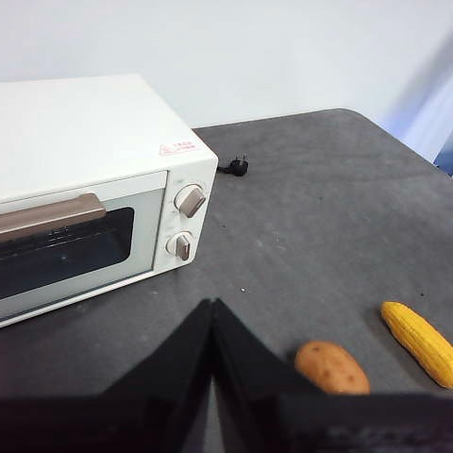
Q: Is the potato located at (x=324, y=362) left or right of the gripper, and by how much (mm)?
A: The lateral move that lines the hand up with the potato located at (x=324, y=362) is 126 millimeters to the right.
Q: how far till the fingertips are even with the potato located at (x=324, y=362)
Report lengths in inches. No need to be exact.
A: Looking down the gripper's axis, the fingertips are behind the potato located at (x=324, y=362) by 12 inches.
